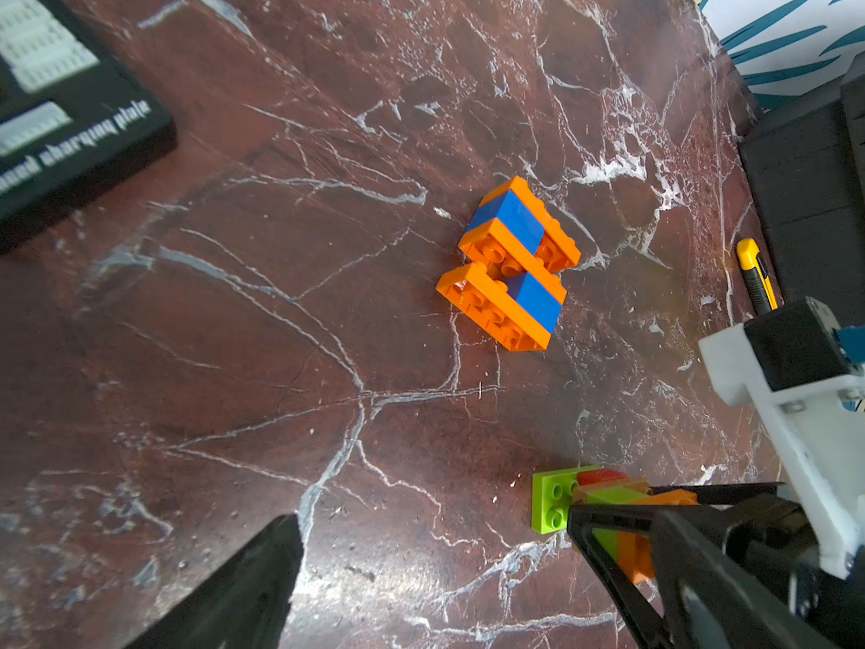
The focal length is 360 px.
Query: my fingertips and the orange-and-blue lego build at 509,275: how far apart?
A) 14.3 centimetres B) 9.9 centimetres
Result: A
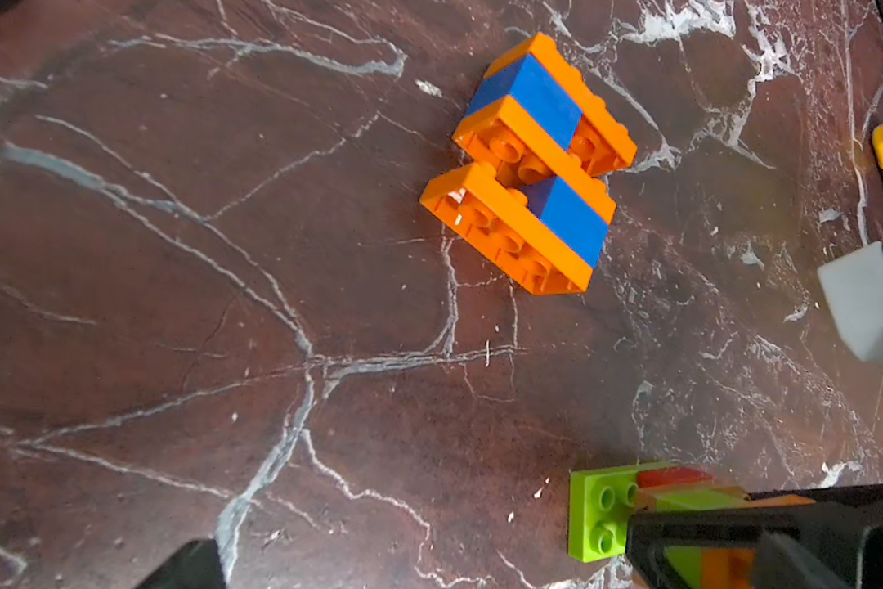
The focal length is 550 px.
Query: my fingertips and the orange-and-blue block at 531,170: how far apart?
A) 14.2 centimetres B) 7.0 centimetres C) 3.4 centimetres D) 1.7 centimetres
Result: A
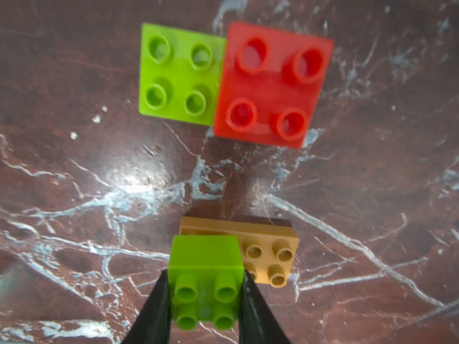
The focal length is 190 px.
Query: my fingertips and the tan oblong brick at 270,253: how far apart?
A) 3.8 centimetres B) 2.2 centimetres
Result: A
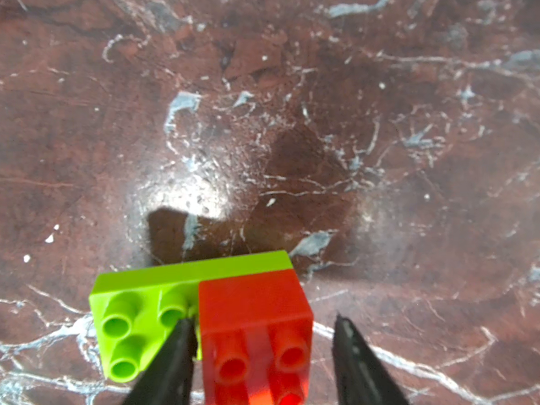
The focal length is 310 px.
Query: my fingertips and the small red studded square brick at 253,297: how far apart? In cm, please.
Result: 1.2 centimetres
